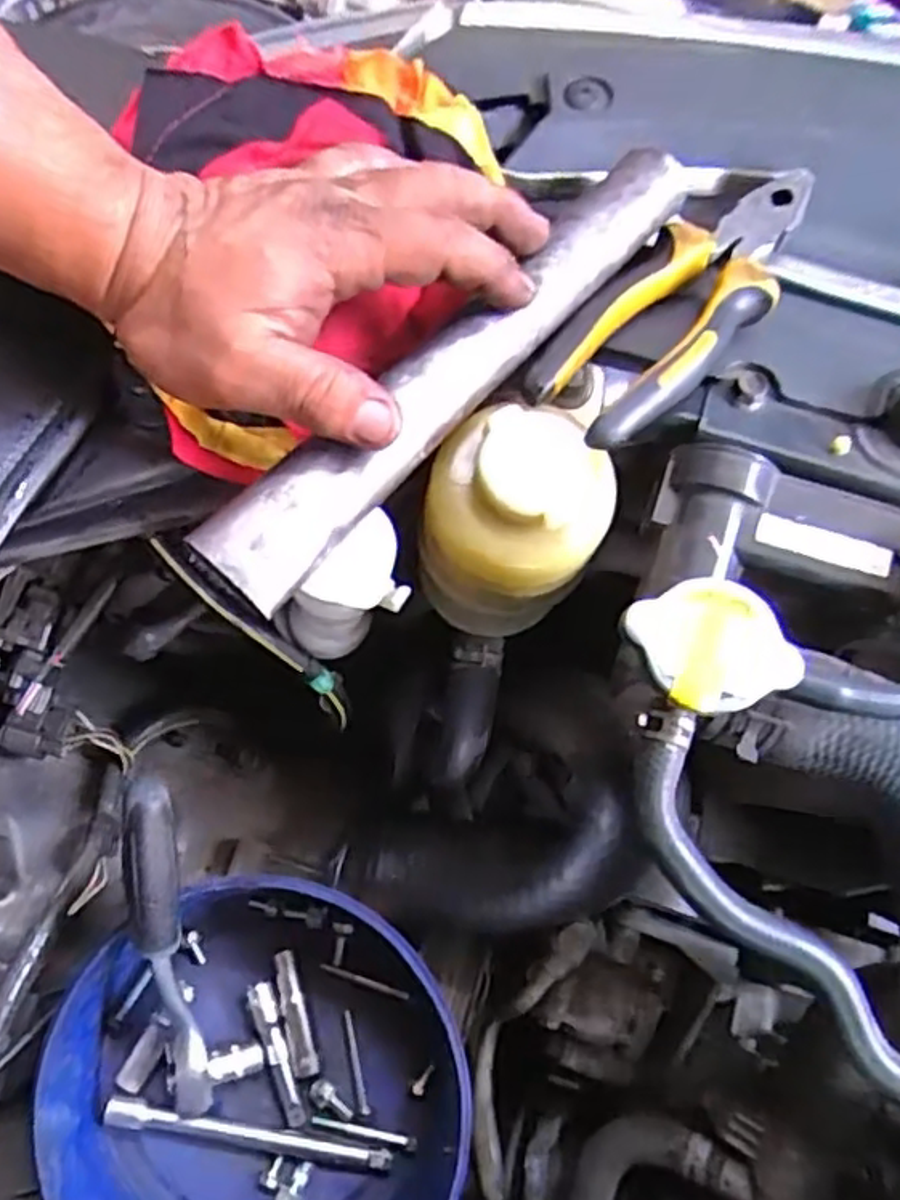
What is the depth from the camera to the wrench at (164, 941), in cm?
41.2
